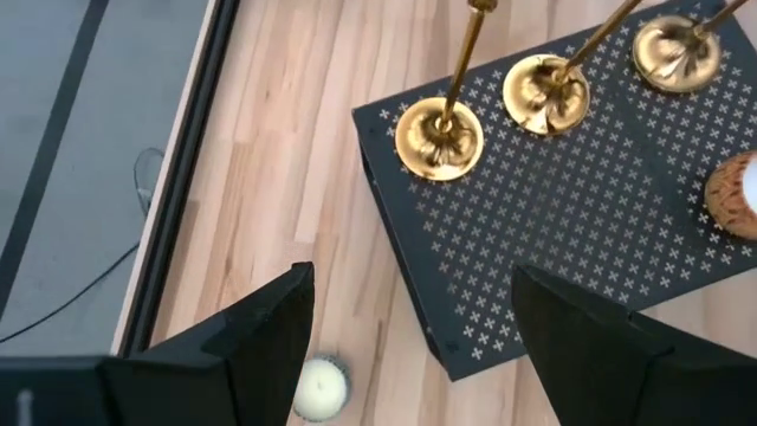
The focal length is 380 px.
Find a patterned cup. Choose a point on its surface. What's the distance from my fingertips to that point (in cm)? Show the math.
Where the fingertips would meet: pixel (417, 284), depth ≈ 11.0 cm
Patterned cup: pixel (731, 184), depth ≈ 25.3 cm
Forward = object depth − fingertip depth = 25.3 − 11.0 = 14.3 cm
Right of the fingertips ≈ 22.4 cm
Down from the fingertips ≈ -4.1 cm
Total distance = √(forward² + right² + down²) = √(14.3² + 22.4² + (-4.1)²) = 26.9 cm
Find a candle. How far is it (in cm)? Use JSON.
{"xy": [322, 395], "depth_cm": 36.3}
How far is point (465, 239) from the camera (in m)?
0.282
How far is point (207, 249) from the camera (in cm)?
42.5
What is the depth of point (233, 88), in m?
0.463
